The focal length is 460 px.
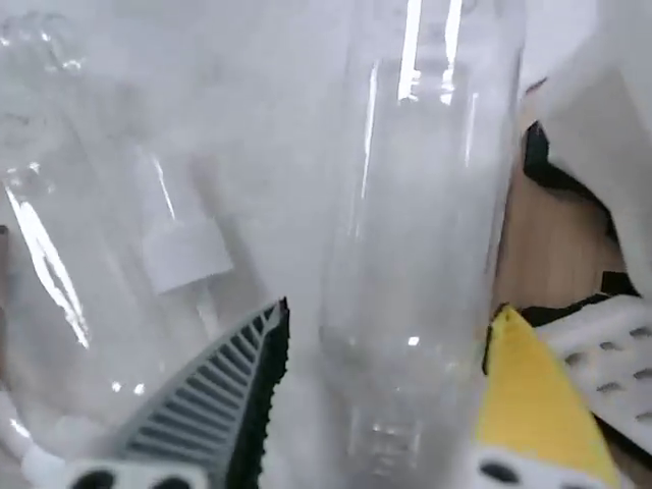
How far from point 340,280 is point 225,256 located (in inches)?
1.50

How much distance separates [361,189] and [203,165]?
0.176 ft

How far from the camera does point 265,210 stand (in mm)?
150

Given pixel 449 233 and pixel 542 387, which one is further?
pixel 449 233

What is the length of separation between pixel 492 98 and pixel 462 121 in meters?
0.012

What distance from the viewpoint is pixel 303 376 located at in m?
0.146

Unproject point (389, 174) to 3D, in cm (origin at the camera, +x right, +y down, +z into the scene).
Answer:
(2.0, -2.2, 14.5)

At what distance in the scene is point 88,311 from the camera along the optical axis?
6.18 inches

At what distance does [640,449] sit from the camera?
0.113 meters

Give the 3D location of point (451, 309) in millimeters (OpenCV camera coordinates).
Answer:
(38, 19, 140)

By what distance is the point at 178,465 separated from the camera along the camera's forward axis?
0.257 ft

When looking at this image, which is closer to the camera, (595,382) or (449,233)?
(595,382)

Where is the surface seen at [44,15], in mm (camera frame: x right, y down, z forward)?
(-102, -83, 166)

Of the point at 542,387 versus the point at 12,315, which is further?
the point at 12,315

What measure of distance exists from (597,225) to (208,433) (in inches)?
4.62

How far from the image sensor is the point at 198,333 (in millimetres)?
151

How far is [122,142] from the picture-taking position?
0.520 ft

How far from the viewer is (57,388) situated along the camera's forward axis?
15.7 cm

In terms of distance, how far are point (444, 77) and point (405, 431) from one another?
0.361 feet

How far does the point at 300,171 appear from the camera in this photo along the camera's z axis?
5.88 inches
